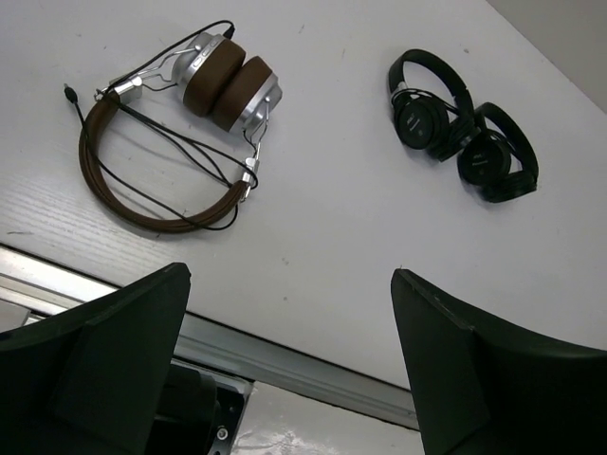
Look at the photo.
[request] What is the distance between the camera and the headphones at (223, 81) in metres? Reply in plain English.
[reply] The headphones at (223, 81) sits about 0.337 metres away.
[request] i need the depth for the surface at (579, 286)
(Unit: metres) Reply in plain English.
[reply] It's 0.662 metres away.
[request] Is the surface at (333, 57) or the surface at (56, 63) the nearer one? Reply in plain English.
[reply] The surface at (56, 63) is nearer.
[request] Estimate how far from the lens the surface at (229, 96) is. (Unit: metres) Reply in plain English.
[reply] Maybe 0.343 metres.
